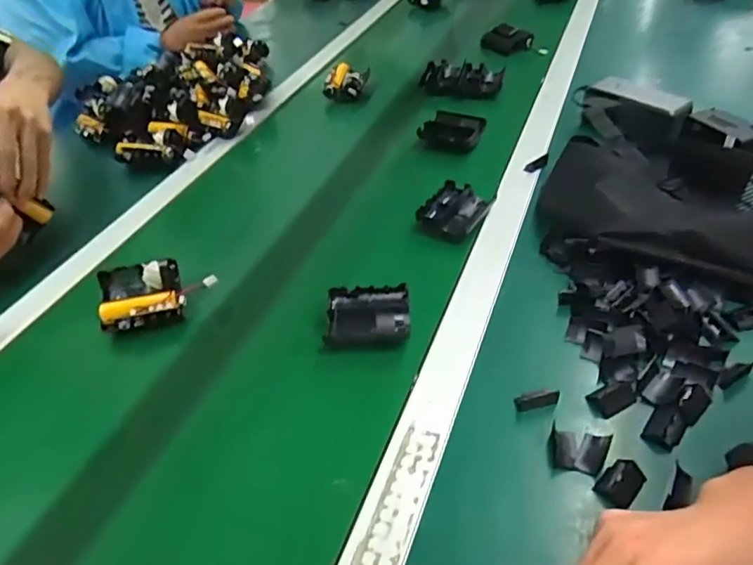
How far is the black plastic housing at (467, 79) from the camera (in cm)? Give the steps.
Endpoints: (420, 76), (502, 83)
Physical size: about 13.8 cm
Size in the image = sqrt((502 - 420)^2 + (83 - 76)^2) = 82 px
Focal length: about 560 px
Distance from the camera = focal length * physical size / size in the image = 560 * 13.8 / 82 = 94.2 cm
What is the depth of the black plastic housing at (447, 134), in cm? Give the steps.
Endpoints: (417, 129), (479, 140)
Physical size: about 8.9 cm
Size in the image = sqrt((479 - 417)^2 + (140 - 129)^2) = 63 px
Distance from the camera = focal length * physical size / size in the image = 560 * 8.9 / 63 = 79.1 cm
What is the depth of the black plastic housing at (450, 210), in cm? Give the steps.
Endpoints: (471, 186), (429, 232)
Physical size: about 7.3 cm
Size in the image = sqrt((471 - 429)^2 + (232 - 186)^2) = 62 px
Distance from the camera = focal length * physical size / size in the image = 560 * 7.3 / 62 = 65.9 cm
